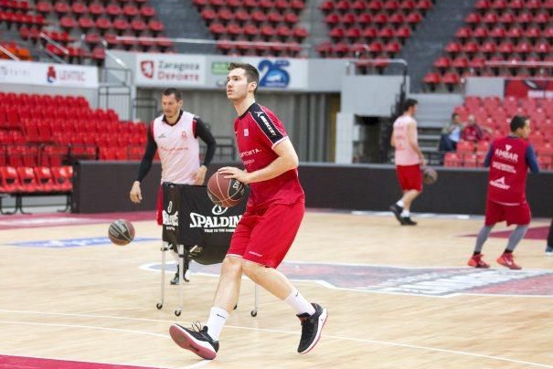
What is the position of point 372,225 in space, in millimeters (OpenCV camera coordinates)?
(1754, 743, 20886)

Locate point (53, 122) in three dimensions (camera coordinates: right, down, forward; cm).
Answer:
(-512, -142, 2606)

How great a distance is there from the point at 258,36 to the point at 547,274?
78.2ft

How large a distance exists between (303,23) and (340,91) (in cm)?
475

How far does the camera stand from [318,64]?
34.4 metres

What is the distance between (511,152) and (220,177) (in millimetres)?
6772

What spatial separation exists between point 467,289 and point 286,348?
4138mm

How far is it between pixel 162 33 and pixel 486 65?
403 inches

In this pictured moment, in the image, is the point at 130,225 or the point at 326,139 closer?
the point at 130,225

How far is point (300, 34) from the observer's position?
120 feet

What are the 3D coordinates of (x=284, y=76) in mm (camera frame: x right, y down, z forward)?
(247, -3251, 34201)

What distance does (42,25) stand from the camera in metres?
33.6

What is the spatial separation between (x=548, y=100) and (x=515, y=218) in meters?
17.4

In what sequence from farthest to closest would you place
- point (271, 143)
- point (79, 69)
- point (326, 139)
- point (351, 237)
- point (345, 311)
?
point (326, 139) → point (79, 69) → point (351, 237) → point (345, 311) → point (271, 143)

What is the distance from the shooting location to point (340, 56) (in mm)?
35977

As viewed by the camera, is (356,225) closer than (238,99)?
No

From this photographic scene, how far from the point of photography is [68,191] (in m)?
23.2

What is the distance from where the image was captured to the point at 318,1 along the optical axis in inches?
1526

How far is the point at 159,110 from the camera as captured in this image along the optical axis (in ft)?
115

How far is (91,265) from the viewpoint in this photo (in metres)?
13.7

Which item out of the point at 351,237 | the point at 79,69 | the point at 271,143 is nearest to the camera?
the point at 271,143

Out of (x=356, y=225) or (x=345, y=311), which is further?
(x=356, y=225)

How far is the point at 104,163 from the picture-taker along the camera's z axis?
22.0 metres
